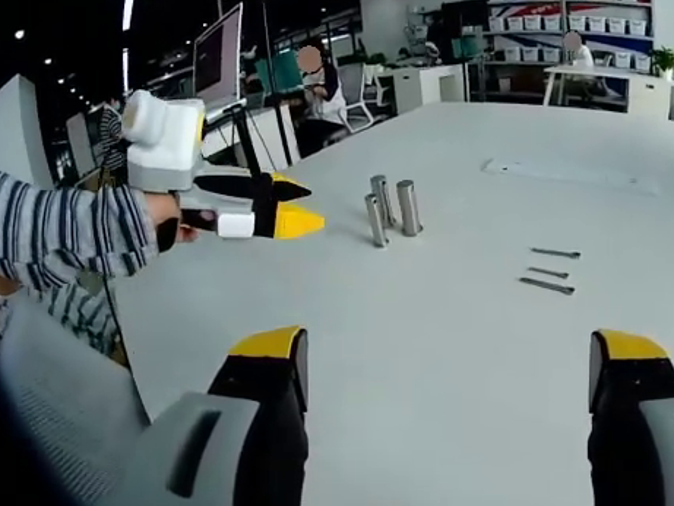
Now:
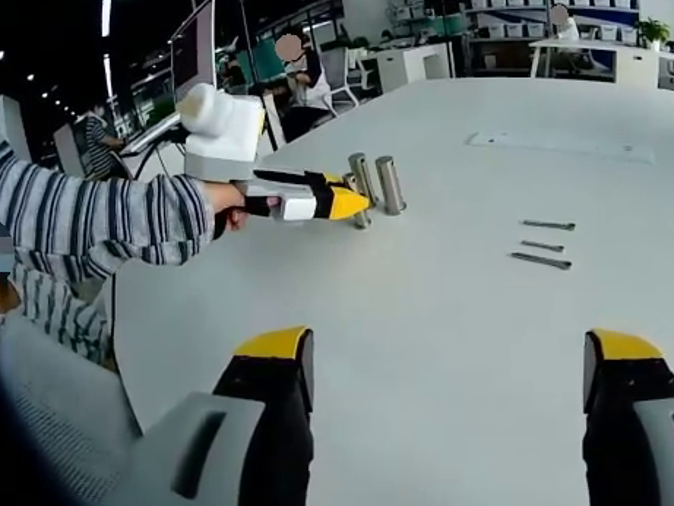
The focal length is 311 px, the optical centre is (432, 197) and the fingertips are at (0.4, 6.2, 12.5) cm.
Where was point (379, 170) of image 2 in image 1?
[399, 193]
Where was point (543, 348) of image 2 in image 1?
[545, 365]
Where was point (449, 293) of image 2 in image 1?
[460, 312]
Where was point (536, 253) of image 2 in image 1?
[542, 278]
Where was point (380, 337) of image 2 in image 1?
[391, 349]
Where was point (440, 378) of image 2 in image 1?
[447, 389]
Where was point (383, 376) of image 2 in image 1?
[391, 385]
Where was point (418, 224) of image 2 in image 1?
[434, 246]
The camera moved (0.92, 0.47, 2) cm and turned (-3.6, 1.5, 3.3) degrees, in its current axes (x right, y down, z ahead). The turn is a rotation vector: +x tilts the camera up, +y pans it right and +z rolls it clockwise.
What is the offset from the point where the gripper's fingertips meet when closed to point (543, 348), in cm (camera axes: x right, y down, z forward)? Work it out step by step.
Match in image 1: (545, 365)
Lens distortion: too large to triangulate
Depth ≈ 17.9 cm
Right of the camera ≈ 7.3 cm
Down from the camera ≈ 10.0 cm
Offset = (right, down, depth) - fingertips = (7.3, 10.0, 17.9) - (0.4, 6.2, 12.5) = (6.9, 3.8, 5.4) cm
Would closing now pinch that exact spot? no
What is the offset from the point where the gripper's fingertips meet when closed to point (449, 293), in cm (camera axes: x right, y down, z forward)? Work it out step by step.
Match in image 1: (460, 312)
Lens distortion: small
With the camera's turn undone = (460, 312) rotated by (3.6, -1.5, -3.3) degrees = (457, 289)
Disparity in x = 457 - 449 = 8 px, too small to triangulate
Depth ≈ 23.7 cm
Right of the camera ≈ 1.4 cm
Down from the camera ≈ 7.5 cm
Offset = (right, down, depth) - fingertips = (1.4, 7.5, 23.7) - (0.4, 6.2, 12.5) = (1.0, 1.3, 11.2) cm
Would closing now pinch that exact spot? no
